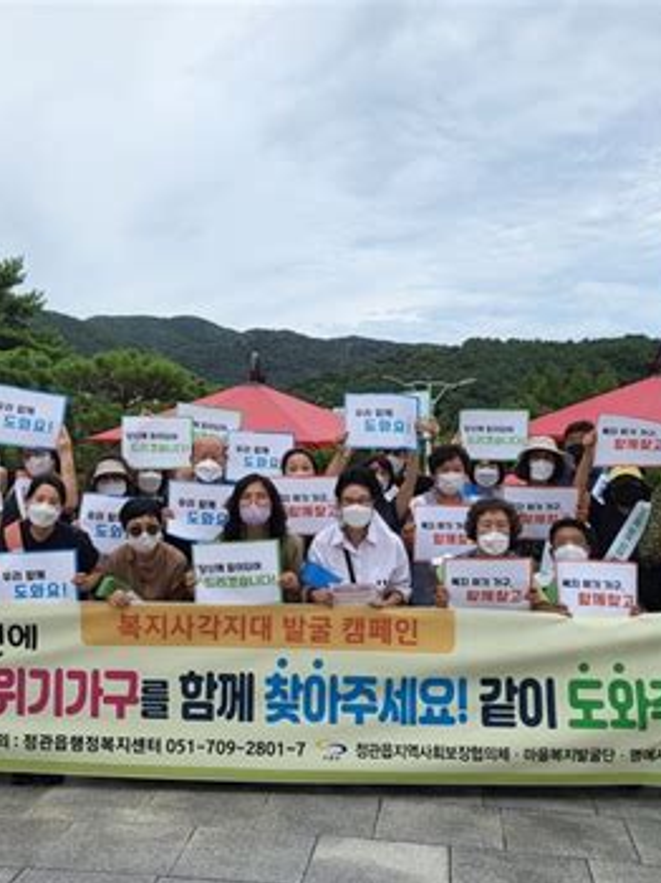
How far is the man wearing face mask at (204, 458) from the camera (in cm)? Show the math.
Endpoints: (176, 472), (226, 472)
Real span ≈ 31.2 cm
Span in the image = 226 - 176 = 50 px
Focal length ≈ 980 px
Distance = focal length * real span / span in the image = 980 * 31.2 / 50 = 611.5 cm
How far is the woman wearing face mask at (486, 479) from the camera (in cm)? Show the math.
Endpoints: (488, 460), (488, 498)
Real span ≈ 24.8 cm
Span in the image = 498 - 460 = 38 px
Distance = focal length * real span / span in the image = 980 * 24.8 / 38 = 639.6 cm
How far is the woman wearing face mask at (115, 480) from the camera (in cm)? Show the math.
Endpoints: (89, 485), (135, 485)
Real span ≈ 27.4 cm
Span in the image = 135 - 89 = 46 px
Distance = focal length * real span / span in the image = 980 * 27.4 / 46 = 583.7 cm
